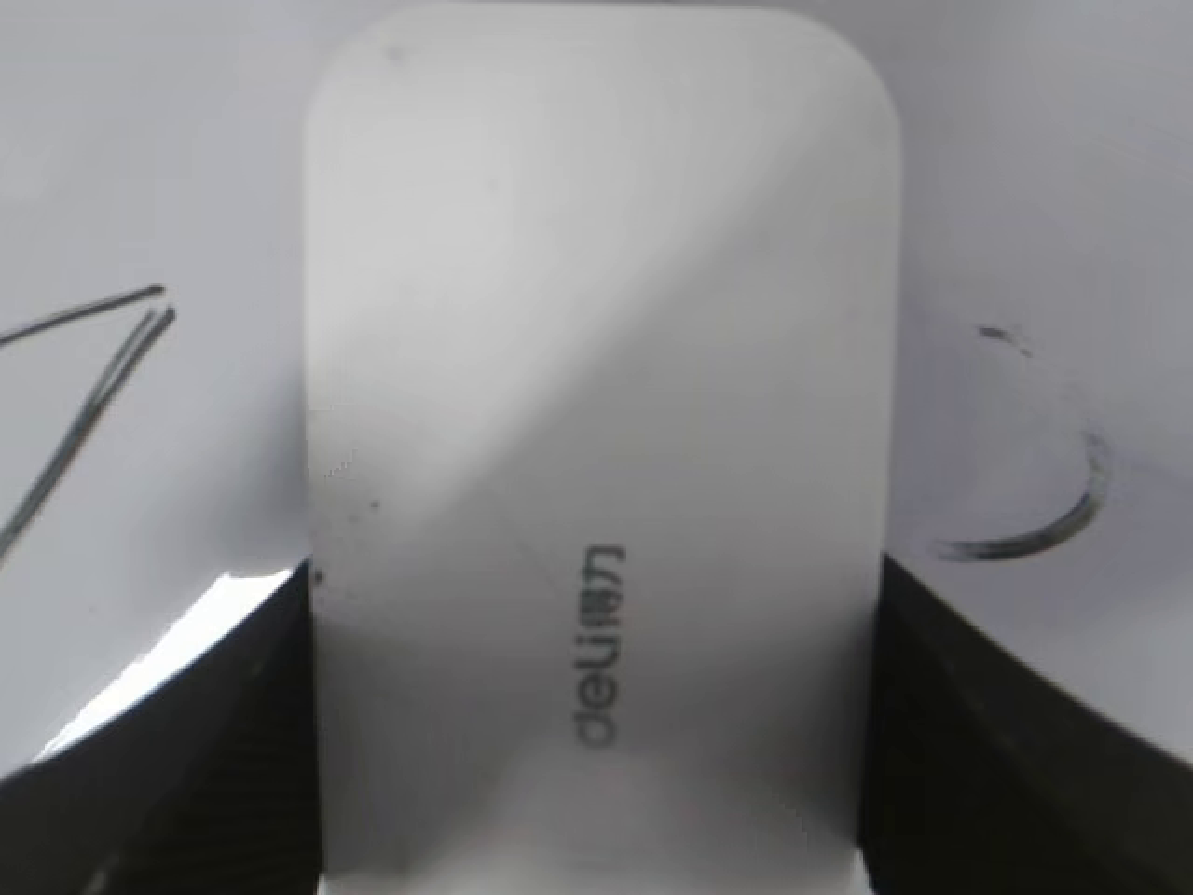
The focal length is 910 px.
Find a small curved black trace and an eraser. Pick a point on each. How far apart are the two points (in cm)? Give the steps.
Small curved black trace: at (1042, 539), depth ~ 14.4 cm
Eraser: at (593, 371), depth ~ 9.6 cm
Offset across the image ~ 7.4 cm
Depth offset = 14.4 - 9.6 = 4.8 cm
Straight-line distance = sqrt(offset across the image**2 + depth offset**2) = sqrt(7.4**2 + 4.8**2) = 8.8 cm
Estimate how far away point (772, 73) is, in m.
0.09
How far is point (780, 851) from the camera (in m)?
0.10
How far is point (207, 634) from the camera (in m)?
0.14
